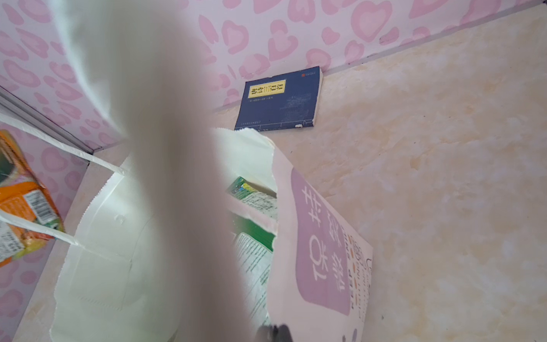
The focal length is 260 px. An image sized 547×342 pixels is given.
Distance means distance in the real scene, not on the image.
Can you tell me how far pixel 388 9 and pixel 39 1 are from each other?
667 millimetres

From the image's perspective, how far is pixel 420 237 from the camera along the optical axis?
0.342m

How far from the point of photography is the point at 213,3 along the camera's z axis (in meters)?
0.512

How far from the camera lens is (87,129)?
31.27 inches

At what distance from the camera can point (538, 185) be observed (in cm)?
32.2

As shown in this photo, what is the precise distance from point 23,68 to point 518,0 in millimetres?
1045

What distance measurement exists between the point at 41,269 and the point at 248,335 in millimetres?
910

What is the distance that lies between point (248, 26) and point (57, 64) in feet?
1.538

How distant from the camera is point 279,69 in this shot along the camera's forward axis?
2.006 feet

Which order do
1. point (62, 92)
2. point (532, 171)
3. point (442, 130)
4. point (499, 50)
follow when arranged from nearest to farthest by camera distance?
point (532, 171) < point (442, 130) < point (499, 50) < point (62, 92)

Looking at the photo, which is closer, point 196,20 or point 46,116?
point 196,20

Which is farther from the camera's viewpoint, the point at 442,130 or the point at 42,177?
the point at 42,177

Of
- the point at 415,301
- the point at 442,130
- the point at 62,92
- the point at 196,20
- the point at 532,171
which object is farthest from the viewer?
the point at 62,92

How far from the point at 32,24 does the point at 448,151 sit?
32.26 inches

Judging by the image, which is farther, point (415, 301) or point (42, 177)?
point (42, 177)

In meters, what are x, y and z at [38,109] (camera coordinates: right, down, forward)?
(-0.668, -0.160, 0.743)

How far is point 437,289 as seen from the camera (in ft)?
0.999

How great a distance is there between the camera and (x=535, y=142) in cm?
34.9

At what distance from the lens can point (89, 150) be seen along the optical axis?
86.3cm

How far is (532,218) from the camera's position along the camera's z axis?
12.07 inches

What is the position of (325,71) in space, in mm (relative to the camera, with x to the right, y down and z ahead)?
(115, -204, 592)

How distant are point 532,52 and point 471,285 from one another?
0.358 meters

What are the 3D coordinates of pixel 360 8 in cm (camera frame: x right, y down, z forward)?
(16.2, -28.0, 50.5)
